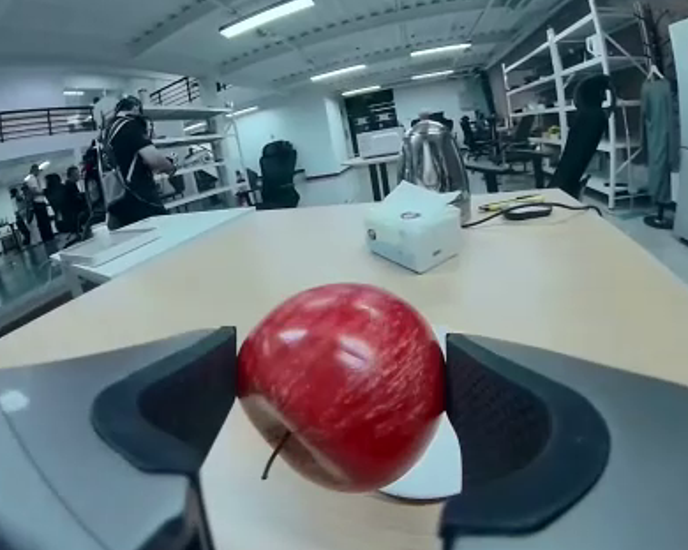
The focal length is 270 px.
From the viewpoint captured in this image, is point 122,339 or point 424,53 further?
point 424,53

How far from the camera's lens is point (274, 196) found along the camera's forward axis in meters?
2.746

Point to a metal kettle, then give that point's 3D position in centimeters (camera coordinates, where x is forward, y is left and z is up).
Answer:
[433,161], at (43.6, -16.4, 19.9)

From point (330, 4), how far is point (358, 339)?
4.127 meters

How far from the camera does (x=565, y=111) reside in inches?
88.07

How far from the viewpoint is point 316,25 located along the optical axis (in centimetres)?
286.2

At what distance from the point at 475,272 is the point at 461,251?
2.63 inches

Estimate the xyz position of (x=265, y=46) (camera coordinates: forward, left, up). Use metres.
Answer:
(3.274, 1.349, 3.727)

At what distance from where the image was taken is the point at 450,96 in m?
4.118

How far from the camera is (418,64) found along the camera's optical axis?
389.4cm

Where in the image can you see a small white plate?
[429,475]

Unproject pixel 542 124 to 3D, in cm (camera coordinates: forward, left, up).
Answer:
(302.5, -304.7, 208.1)

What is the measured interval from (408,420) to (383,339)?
1.14 inches

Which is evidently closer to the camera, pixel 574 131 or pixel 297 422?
pixel 297 422

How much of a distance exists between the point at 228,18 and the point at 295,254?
375.2cm

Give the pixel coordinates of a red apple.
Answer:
(343, 385)

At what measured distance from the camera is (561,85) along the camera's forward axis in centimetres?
206.6

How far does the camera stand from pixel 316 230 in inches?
24.77

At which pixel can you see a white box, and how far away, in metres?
[411, 233], 0.349 metres

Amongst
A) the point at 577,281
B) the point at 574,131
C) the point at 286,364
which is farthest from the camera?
the point at 574,131

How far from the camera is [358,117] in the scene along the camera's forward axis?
470.4 centimetres
